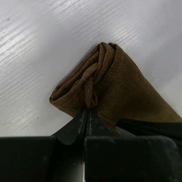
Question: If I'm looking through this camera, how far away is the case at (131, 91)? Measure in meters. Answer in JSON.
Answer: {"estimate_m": 0.159}

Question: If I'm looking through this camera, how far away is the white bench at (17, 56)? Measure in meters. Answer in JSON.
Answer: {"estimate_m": 0.136}

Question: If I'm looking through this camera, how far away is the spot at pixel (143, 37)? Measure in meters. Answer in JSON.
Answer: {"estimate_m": 0.161}

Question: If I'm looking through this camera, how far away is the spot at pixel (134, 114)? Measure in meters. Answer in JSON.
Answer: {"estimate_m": 0.174}

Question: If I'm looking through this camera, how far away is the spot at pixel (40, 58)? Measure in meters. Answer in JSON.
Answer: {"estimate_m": 0.142}

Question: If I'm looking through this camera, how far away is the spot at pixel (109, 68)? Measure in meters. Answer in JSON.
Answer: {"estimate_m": 0.141}

